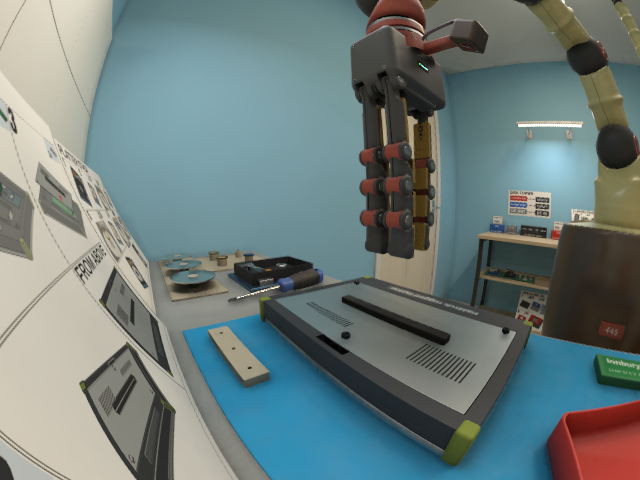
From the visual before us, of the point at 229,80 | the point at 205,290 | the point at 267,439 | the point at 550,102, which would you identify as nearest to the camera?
the point at 267,439

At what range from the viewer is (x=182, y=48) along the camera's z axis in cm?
58.8

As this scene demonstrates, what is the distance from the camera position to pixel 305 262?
0.565 m

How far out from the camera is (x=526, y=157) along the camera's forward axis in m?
1.570

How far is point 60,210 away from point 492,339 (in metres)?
0.407

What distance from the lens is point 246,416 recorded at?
152 mm

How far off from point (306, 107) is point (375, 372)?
1046mm

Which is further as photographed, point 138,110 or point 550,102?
point 550,102

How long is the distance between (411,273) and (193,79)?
1.710 metres

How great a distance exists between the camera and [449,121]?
201.2cm

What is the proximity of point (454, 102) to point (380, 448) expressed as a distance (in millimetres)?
2793

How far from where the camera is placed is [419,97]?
178 millimetres

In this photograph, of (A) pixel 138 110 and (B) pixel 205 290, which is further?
(A) pixel 138 110

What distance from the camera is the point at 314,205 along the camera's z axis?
1054 mm

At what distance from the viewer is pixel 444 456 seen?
100mm

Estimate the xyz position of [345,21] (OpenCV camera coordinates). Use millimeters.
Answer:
(148, -1266, 1038)

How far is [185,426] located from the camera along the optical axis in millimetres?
104

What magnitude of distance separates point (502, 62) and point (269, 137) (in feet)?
7.885

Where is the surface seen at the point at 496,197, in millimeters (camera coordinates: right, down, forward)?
(1620, -390, 1855)

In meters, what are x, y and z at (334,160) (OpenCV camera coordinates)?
(0.067, -0.365, 1.099)

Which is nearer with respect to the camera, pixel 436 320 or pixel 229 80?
pixel 436 320

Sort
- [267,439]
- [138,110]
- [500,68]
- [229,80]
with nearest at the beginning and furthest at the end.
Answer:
[267,439], [138,110], [229,80], [500,68]

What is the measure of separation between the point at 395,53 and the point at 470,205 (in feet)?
7.792
